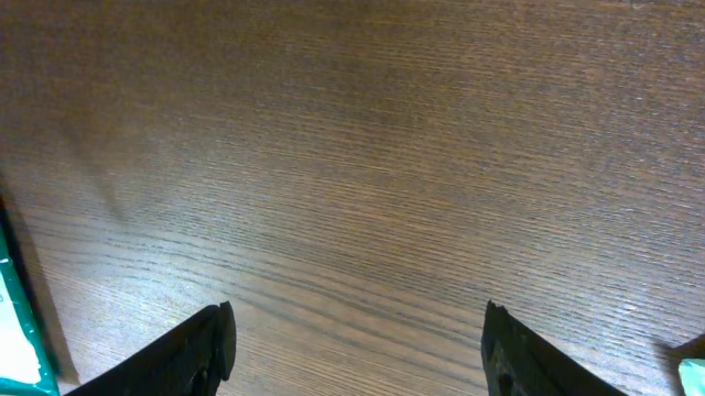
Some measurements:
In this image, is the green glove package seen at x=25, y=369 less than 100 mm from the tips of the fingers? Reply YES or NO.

NO

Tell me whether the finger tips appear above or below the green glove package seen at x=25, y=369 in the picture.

above

